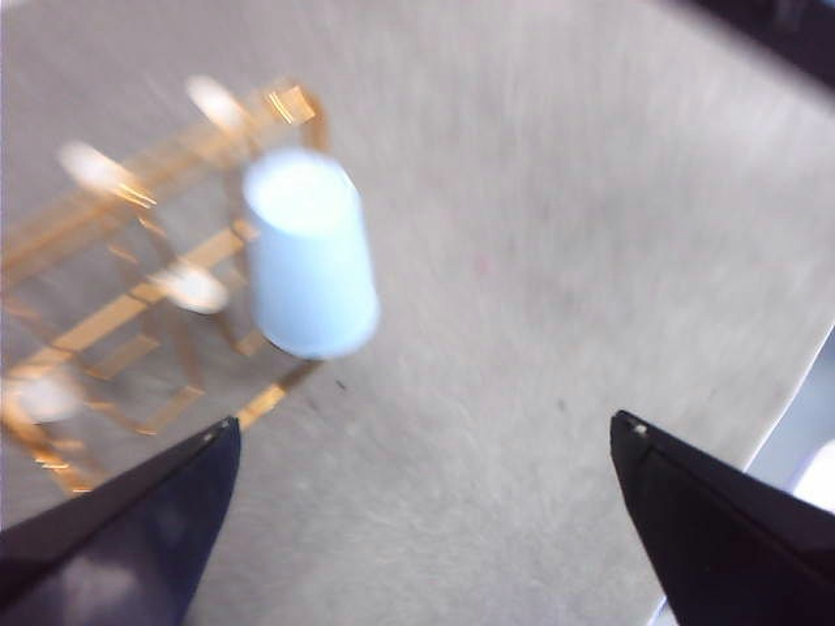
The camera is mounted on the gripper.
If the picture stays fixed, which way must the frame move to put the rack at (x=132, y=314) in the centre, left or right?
left
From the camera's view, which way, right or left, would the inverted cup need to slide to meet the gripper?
right
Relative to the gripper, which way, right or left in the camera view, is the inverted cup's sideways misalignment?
left
